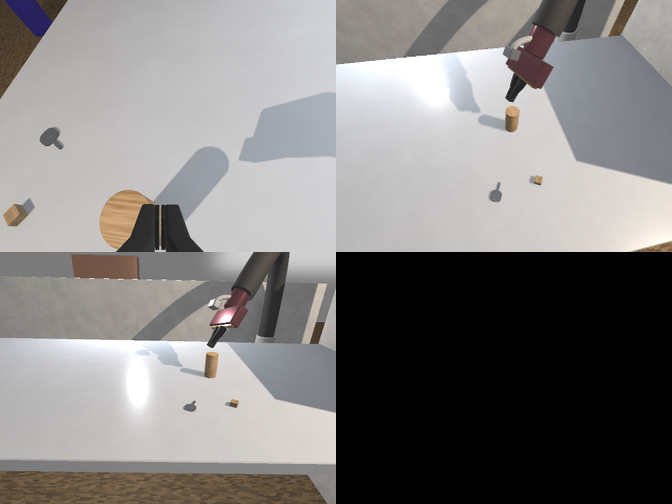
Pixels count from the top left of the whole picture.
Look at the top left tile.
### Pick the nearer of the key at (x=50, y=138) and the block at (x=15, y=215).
Going with the block.

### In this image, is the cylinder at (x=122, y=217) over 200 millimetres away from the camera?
no

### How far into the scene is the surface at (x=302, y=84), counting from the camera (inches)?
Close to 9.2 inches.

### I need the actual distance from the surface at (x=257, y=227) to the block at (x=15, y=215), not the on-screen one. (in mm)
About 268 millimetres apart.

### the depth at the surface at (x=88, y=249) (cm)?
Its depth is about 18.2 centimetres.

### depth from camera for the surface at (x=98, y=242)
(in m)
It's roughly 0.184 metres from the lens.

